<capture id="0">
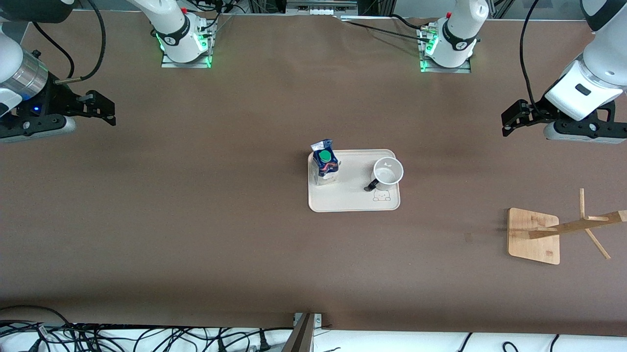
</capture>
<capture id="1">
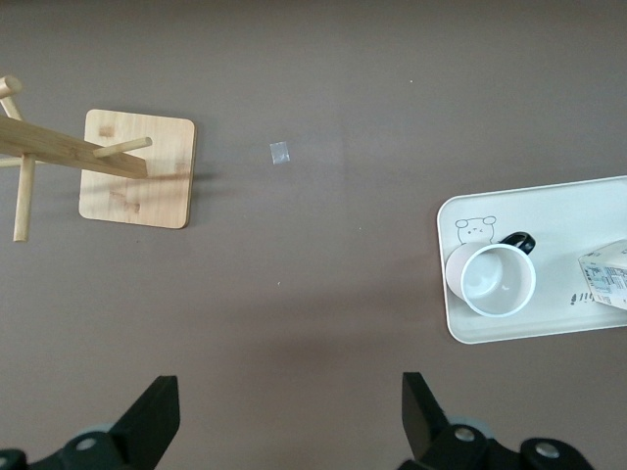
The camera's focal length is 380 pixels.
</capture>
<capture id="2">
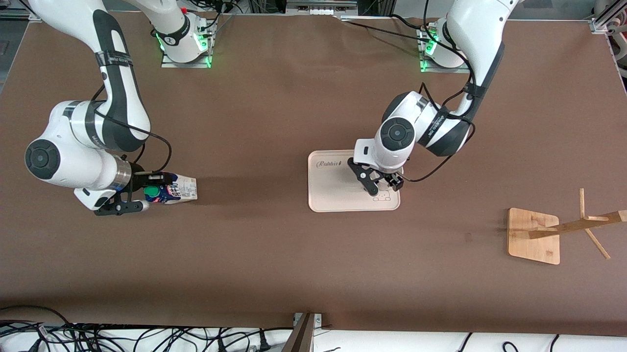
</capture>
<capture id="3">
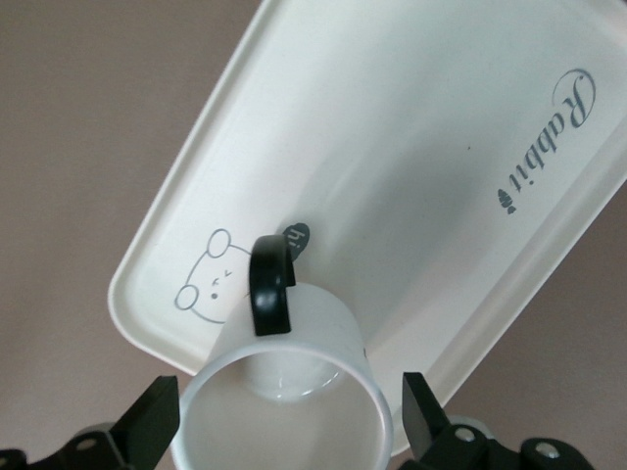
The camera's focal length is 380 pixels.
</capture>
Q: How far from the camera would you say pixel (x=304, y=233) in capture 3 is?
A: 23.0 centimetres
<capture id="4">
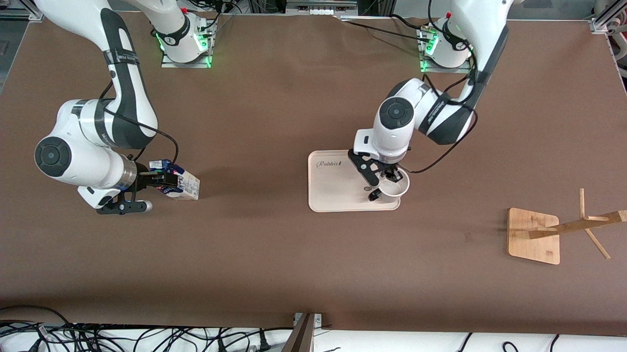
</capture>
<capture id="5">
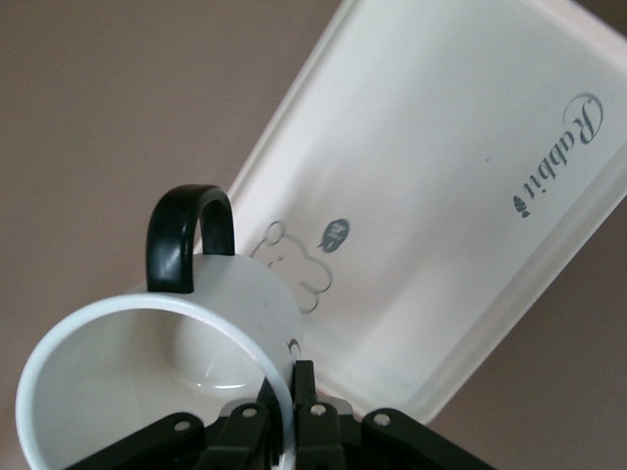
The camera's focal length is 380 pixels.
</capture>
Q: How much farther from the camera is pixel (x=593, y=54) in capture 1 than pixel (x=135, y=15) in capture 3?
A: 34.0 centimetres
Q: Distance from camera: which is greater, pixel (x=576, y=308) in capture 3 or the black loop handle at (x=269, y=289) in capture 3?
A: Pixel (x=576, y=308) in capture 3
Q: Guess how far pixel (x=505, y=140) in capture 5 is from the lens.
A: 25.4 centimetres
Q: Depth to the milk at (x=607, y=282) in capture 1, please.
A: 51.6 centimetres
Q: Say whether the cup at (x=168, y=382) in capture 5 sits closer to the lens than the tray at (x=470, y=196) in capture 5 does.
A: Yes
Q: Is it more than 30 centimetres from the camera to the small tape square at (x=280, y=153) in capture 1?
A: Yes
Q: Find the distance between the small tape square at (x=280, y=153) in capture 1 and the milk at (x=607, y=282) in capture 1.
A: 49.1 centimetres
